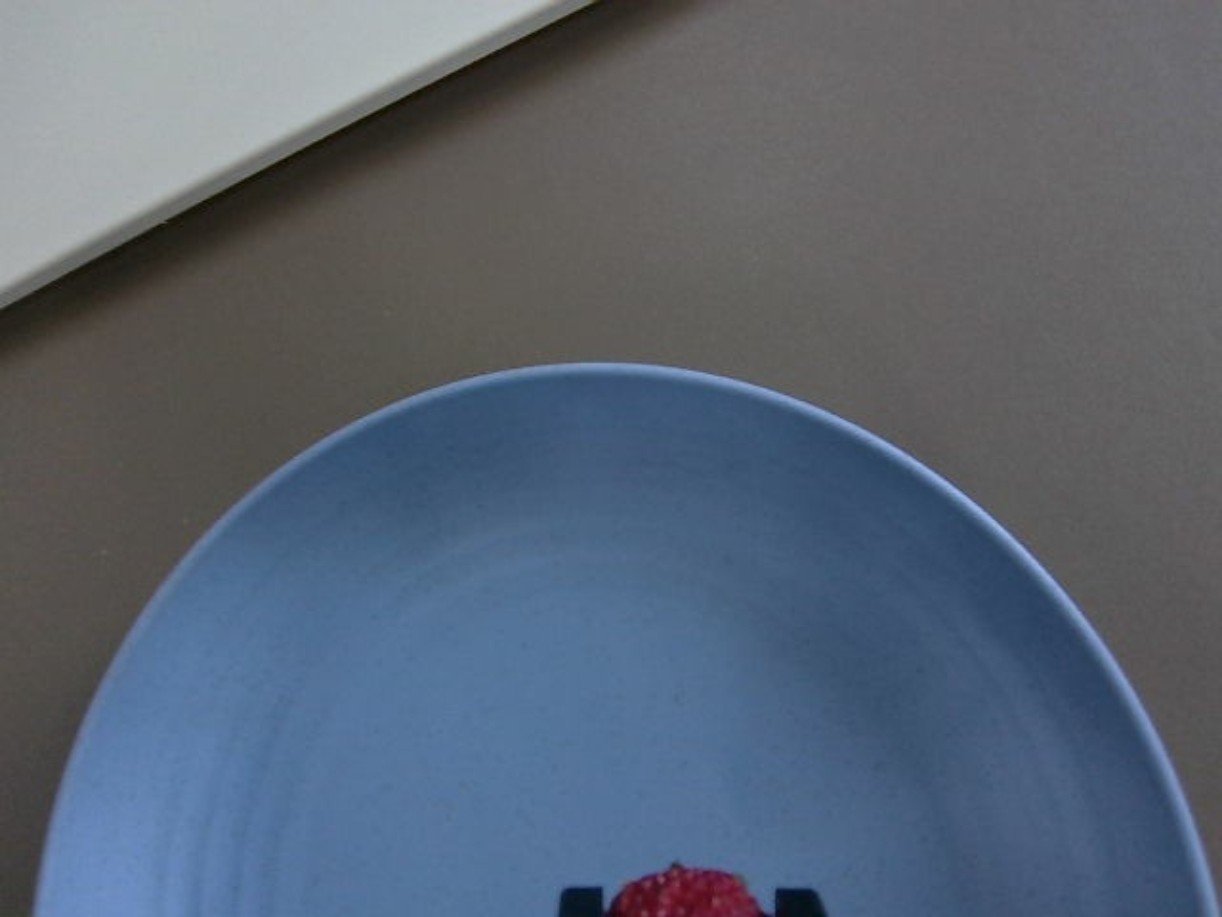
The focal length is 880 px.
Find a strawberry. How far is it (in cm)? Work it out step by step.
Position in the image: (676, 889)
Edge pixels: (621, 890), (747, 890)
Size in the image = 747 - 621 = 126 px
Physical size ≈ 2.1 cm
Distance = focal length × physical size / size in the image = 880 × 2.1 / 126 = 14.7 cm
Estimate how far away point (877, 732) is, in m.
0.185
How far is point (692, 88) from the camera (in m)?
0.229
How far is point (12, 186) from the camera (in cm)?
25.5
